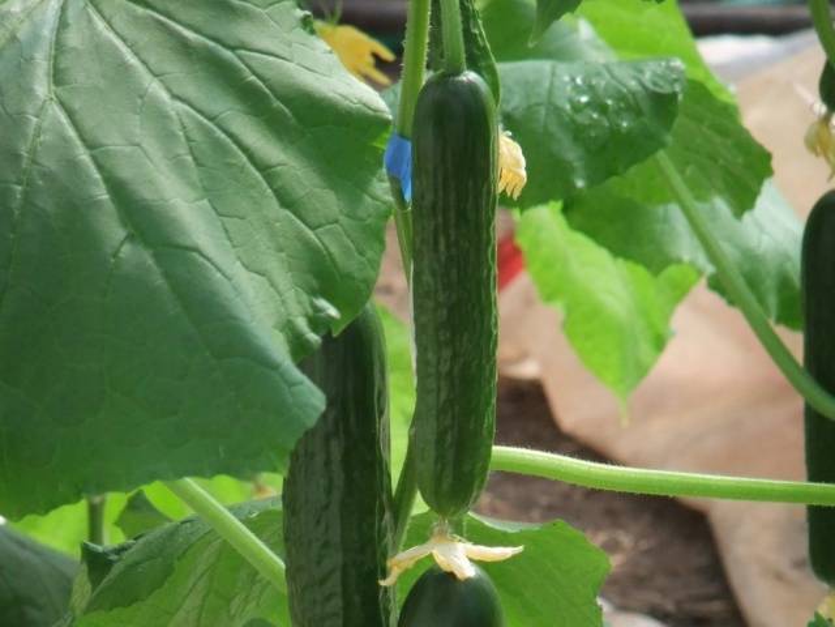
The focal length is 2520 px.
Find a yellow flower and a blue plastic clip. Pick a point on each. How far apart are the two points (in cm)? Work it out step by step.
Yellow flower: at (448, 555), depth ~ 90.9 cm
Blue plastic clip: at (399, 162), depth ~ 97.0 cm
Offset across the image ~ 14.7 cm
Depth offset = 97.0 - 90.9 = 6.1 cm
Distance = sqrt(offset across the image**2 + depth offset**2) = sqrt(14.7**2 + 6.1**2) = 15.9 cm
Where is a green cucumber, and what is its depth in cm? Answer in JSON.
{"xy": [455, 286], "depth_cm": 88.9}
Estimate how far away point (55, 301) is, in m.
0.847
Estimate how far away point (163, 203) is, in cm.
86.9
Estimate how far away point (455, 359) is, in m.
0.893
